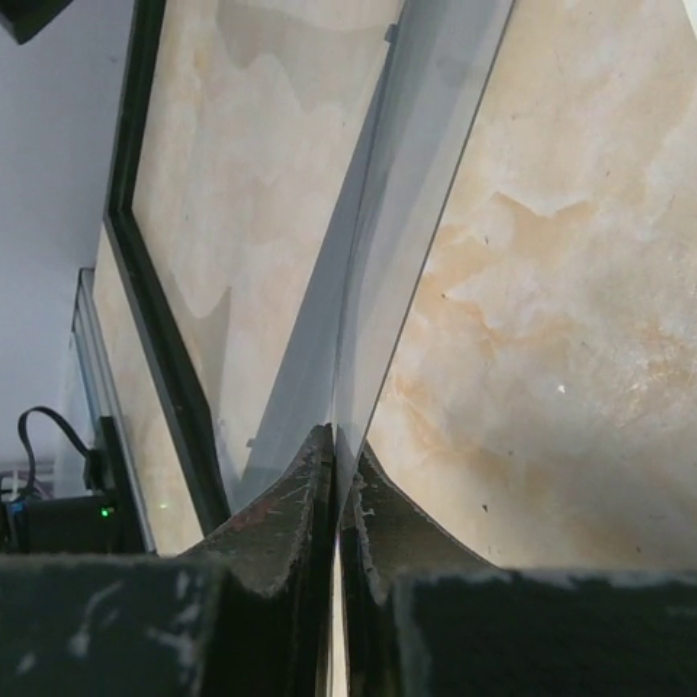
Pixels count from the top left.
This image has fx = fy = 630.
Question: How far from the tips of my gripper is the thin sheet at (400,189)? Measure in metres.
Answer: 0.075 metres

